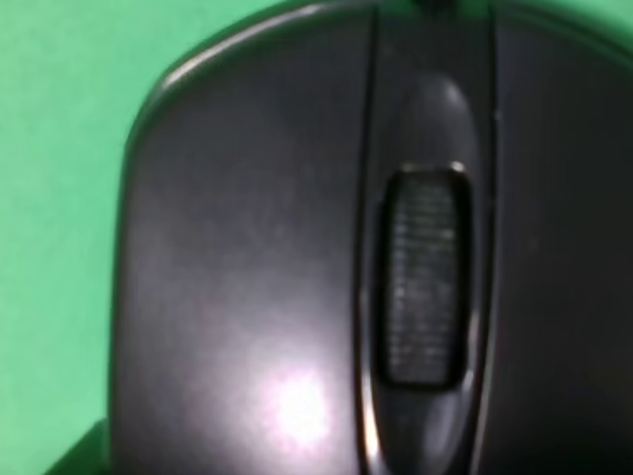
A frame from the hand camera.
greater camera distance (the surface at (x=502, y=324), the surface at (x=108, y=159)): the surface at (x=108, y=159)
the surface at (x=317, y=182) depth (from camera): 8.9 cm
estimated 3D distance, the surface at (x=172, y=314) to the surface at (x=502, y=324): 2.9 cm
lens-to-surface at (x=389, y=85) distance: 9.0 cm
